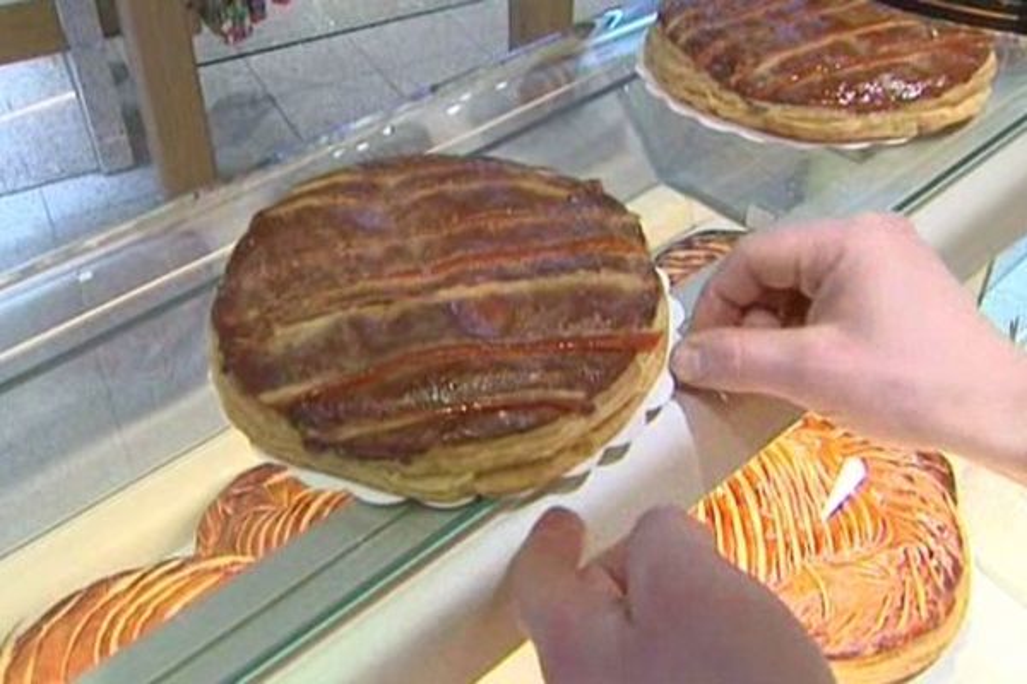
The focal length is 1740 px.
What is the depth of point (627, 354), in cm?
79.3
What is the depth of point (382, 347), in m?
0.779
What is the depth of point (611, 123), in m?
1.085
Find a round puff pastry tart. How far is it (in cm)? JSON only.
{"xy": [439, 327], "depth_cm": 78.4}
